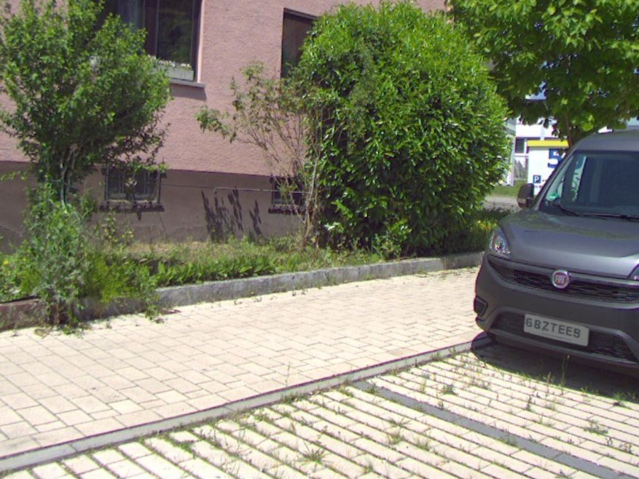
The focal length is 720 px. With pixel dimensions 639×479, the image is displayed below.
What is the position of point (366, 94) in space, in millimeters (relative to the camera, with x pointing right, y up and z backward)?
(559, 1684, -8739)

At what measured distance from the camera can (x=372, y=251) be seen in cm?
960

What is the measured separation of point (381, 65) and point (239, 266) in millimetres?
3552

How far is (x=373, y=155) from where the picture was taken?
8.94 meters

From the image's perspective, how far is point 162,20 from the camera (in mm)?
9836

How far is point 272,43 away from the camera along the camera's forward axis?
10.8 meters

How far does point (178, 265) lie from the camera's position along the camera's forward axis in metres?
7.60

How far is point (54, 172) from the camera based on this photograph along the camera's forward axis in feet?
20.4

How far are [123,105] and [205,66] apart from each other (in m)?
3.68

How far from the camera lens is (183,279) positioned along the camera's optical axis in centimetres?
659

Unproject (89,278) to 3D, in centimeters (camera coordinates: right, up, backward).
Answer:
(-188, -31, -576)

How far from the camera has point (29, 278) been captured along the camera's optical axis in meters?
5.83

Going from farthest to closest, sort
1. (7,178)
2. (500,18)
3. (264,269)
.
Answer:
1. (500,18)
2. (7,178)
3. (264,269)

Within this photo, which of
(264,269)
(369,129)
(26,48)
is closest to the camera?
(26,48)

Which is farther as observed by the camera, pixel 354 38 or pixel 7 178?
pixel 354 38

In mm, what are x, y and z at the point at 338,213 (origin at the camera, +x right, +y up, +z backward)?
(232, 332, -9779)

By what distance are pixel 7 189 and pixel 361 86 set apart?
442cm

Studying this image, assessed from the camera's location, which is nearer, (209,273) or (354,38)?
(209,273)

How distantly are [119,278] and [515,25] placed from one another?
29.6 feet

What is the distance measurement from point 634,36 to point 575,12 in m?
1.09

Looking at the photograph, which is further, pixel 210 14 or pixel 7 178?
pixel 210 14

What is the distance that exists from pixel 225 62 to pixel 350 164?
2.51m

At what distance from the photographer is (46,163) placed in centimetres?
618
